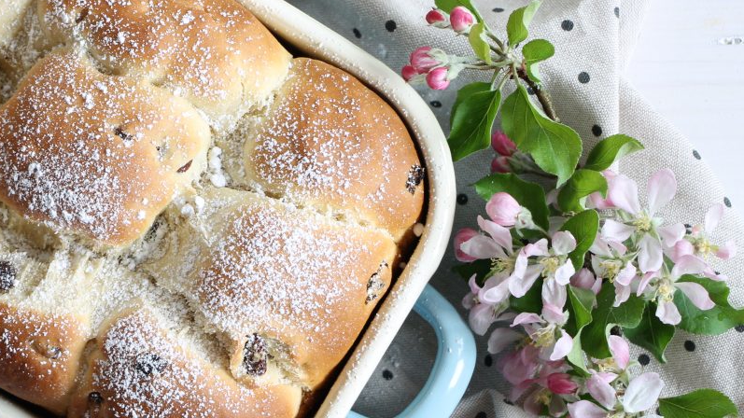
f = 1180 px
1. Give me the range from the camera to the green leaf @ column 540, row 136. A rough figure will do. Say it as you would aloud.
Forty-seven centimetres
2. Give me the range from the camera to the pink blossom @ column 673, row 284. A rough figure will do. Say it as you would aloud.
Forty-seven centimetres
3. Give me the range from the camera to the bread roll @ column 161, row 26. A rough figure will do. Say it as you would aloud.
Forty-seven centimetres
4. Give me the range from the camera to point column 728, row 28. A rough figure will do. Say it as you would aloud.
Fifty-eight centimetres
